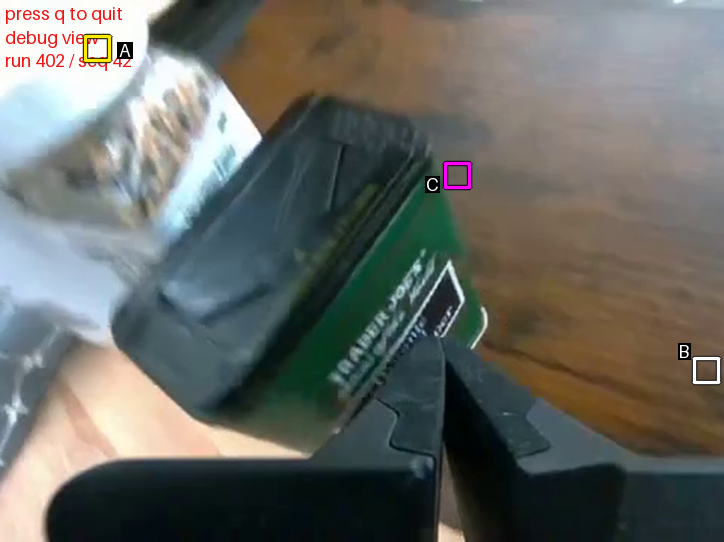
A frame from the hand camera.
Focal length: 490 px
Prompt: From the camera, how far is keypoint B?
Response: About 4.7 in.

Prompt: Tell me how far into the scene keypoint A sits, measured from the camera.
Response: About 3.2 in.

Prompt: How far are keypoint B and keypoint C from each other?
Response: About 3.9 in.

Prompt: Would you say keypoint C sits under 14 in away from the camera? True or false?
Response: True.

